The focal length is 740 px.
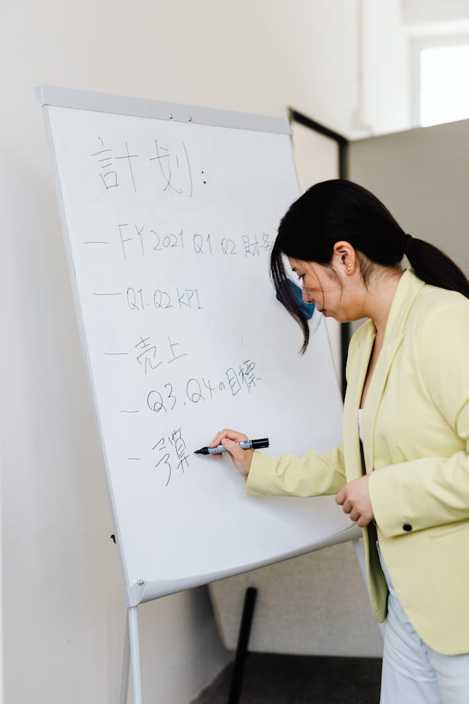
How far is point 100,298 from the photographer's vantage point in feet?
4.71

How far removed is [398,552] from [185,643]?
4.07ft

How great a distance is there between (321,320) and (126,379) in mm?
579

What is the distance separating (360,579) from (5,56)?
5.70 ft

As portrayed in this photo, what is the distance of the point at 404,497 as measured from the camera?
119 cm

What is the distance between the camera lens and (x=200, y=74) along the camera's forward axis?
2.32 m

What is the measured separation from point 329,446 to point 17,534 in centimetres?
74

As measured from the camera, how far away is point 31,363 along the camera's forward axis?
1.71 metres

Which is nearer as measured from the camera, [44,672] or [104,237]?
[104,237]

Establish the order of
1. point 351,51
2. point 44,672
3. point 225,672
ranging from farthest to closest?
point 351,51 > point 225,672 > point 44,672

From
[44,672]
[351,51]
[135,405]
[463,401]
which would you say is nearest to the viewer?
[463,401]

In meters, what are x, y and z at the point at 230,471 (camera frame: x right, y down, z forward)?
(-0.01, 0.25, 1.57)

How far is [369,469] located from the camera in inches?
51.3

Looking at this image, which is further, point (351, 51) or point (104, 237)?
point (351, 51)

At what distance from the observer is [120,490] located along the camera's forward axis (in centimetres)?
139

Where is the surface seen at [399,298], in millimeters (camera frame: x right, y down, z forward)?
(279, -90, 1254)

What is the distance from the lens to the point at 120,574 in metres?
1.99

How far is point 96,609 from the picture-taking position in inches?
74.5

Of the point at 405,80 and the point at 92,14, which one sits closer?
the point at 92,14

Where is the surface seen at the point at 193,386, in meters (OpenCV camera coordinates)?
(-0.08, 0.07, 1.54)

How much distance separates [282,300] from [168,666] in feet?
3.87

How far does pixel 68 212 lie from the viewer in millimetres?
1431

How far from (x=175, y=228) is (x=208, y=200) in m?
0.12
